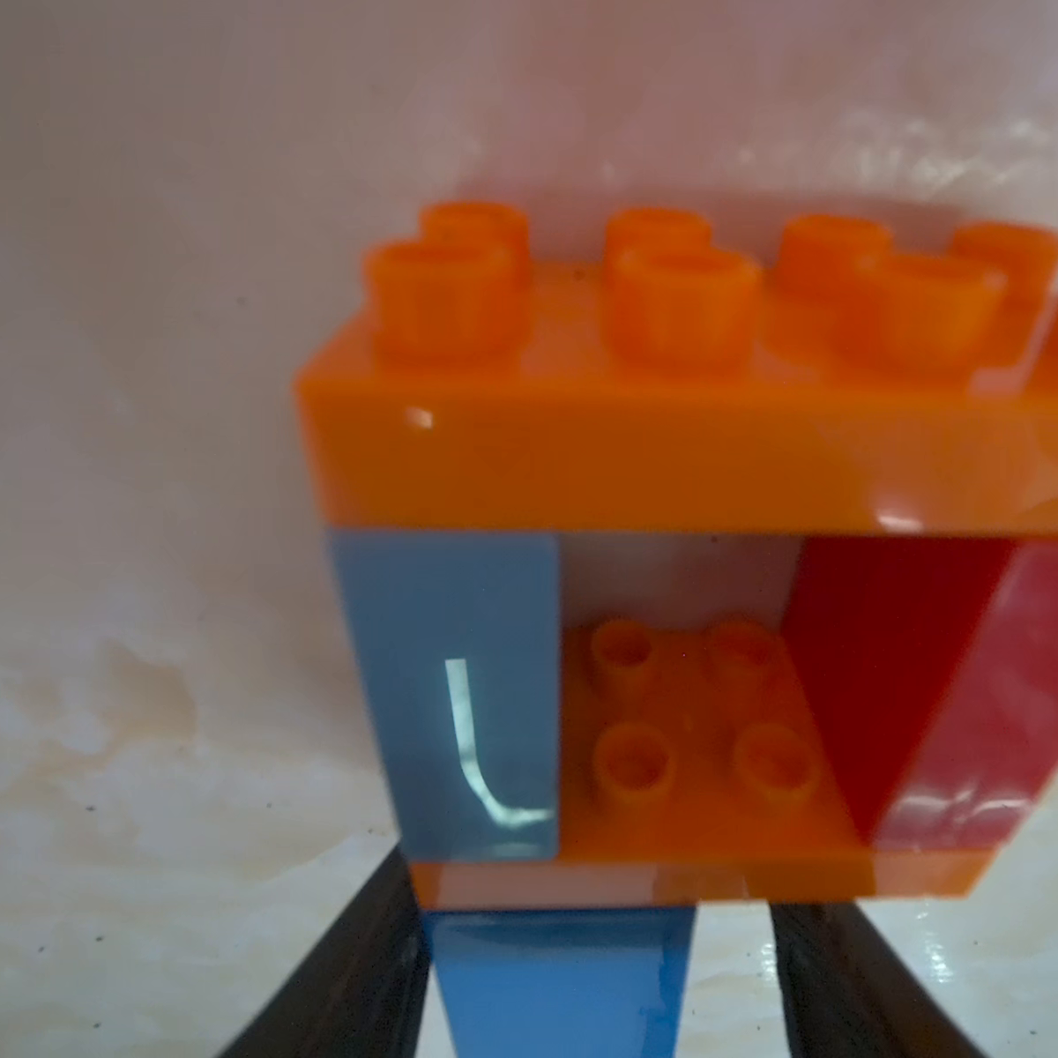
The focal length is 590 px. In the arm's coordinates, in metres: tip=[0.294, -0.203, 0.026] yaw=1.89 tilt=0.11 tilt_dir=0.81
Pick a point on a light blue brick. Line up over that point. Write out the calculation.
Light blue brick: at (553, 982)
Spot straight below the gripper: (603, 852)
Offset right in the picture ≈ -0.008 m
Offset up in the picture ≈ -0.006 m
Picture right, in the arm's axes = (cos(yaw), sin(yaw)) = (cos(1.89), sin(1.89)) = (-0.314, 0.949)
Picture up, in the arm's axes = (-sin(yaw), cos(yaw)) = (-0.949, -0.314)
Move = offset right · picture right + offset up · picture up = -0.008 · (-0.314, 0.949) + (-0.006) · (-0.949, -0.314) = (0.008, -0.006) m
Target = tip + move = (0.294, -0.203) + (0.008, -0.006) = (0.302, -0.209) m
Distance to move = √(0.008² + (-0.006)²) = 0.010 m
Lined up before the move (within 0.02 m)? 0.010 < 0.02, so yes
